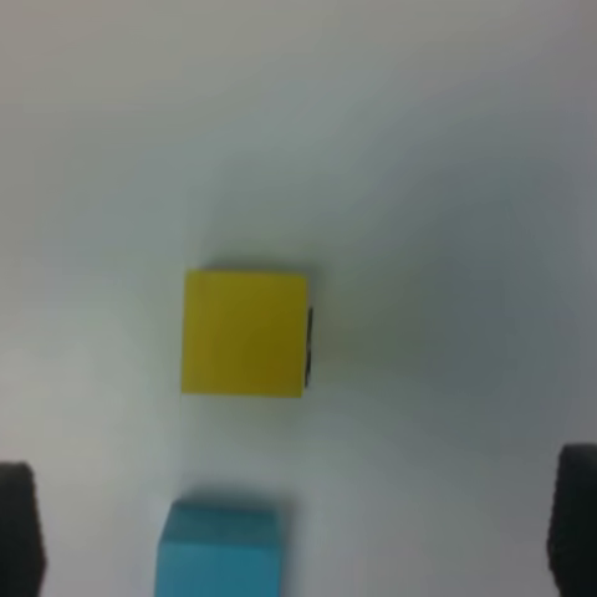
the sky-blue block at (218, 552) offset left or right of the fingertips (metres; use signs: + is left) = 0.014
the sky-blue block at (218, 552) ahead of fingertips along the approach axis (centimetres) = 9.7
